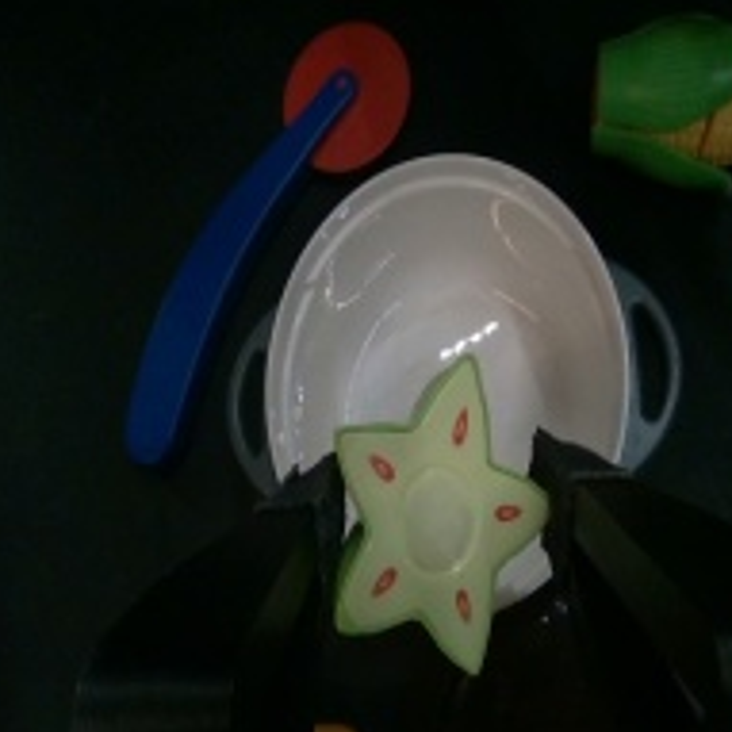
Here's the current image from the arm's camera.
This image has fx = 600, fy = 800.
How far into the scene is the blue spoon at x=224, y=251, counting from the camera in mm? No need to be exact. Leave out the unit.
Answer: 275
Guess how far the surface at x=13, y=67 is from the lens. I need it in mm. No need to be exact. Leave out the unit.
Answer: 351
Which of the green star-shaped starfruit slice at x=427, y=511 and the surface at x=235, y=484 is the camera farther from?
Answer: surface at x=235, y=484
